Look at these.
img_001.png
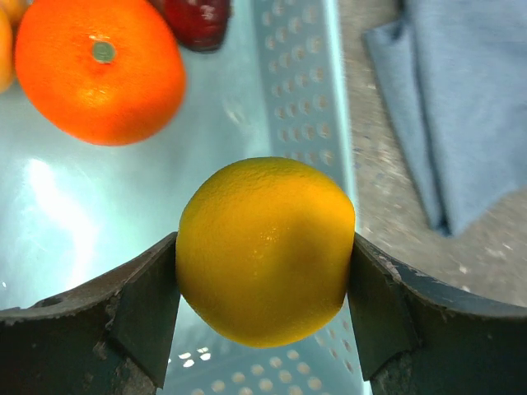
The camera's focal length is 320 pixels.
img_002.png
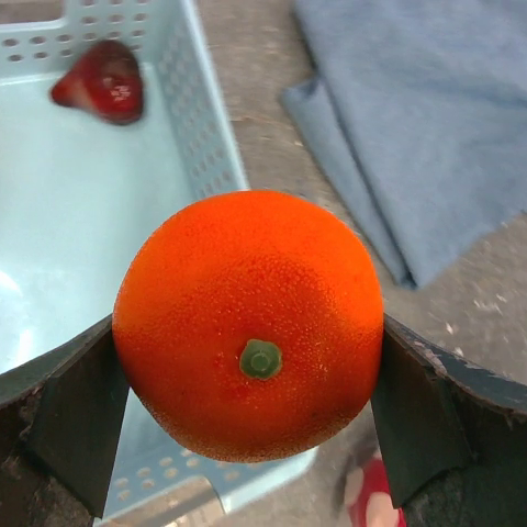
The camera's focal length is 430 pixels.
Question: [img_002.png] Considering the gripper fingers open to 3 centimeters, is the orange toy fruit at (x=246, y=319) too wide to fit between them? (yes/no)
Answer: Yes.

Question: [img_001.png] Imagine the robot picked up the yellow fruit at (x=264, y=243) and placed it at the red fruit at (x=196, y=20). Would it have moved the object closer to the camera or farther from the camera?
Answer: Farther.

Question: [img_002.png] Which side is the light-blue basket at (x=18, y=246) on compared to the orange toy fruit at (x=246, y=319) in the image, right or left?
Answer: Left.

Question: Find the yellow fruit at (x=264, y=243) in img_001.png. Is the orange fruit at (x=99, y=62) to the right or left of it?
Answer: Left.

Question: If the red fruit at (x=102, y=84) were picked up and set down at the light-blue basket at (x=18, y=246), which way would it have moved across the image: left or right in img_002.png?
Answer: Left.

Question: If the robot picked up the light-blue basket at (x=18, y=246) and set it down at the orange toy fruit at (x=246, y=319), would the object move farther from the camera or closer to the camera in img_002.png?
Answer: Closer.

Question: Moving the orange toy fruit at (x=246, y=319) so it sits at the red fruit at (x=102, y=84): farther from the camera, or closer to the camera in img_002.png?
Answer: Farther.

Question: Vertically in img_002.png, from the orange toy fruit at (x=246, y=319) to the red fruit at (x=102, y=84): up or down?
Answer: Up.

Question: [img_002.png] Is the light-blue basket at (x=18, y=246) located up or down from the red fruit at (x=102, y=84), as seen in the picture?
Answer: Down.

